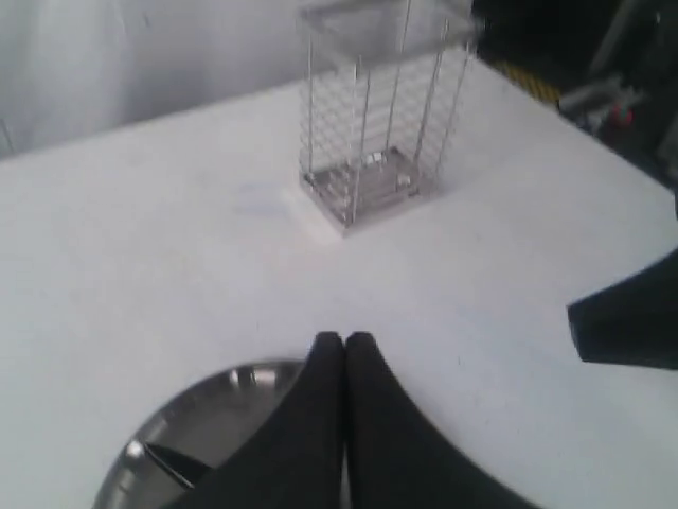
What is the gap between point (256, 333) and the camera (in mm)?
492

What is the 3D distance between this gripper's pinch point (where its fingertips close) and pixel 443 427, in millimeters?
364

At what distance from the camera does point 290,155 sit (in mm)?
688

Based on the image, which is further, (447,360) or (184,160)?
(184,160)

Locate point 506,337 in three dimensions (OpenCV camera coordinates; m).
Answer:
(0.168, 0.106, 0.520)

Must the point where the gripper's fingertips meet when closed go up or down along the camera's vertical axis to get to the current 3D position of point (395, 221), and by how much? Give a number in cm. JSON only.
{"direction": "up", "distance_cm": 4.4}

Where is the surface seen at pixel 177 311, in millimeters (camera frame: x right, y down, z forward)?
(-153, 77, 501)

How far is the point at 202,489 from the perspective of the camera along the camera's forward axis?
63 mm

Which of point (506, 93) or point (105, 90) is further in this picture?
point (506, 93)

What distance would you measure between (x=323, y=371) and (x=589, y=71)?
2700 mm

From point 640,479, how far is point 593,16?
7.671 feet

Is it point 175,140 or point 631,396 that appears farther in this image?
point 175,140

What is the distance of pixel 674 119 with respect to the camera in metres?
2.003

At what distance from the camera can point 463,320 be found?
0.529 meters

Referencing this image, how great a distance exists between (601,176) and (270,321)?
1.679 ft

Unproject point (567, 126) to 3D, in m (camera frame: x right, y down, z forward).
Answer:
(0.356, -0.161, 0.814)

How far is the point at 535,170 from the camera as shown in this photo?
2.378ft

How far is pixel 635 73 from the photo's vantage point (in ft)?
7.325

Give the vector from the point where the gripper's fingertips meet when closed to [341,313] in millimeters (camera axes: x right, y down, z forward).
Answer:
(3, 50, 399)

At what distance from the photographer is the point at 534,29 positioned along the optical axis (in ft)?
8.129

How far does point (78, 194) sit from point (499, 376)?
1.613 ft

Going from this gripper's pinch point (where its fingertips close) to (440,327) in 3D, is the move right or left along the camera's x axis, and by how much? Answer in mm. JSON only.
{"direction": "right", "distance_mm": 101}

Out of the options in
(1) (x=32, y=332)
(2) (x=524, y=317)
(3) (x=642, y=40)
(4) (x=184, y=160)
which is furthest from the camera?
(3) (x=642, y=40)

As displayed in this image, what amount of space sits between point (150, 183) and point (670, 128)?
6.779 ft

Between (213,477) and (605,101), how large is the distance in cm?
252.0

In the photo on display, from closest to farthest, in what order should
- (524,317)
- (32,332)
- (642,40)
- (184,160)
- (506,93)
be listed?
(32,332)
(524,317)
(184,160)
(506,93)
(642,40)

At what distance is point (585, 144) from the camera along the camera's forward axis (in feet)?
2.563
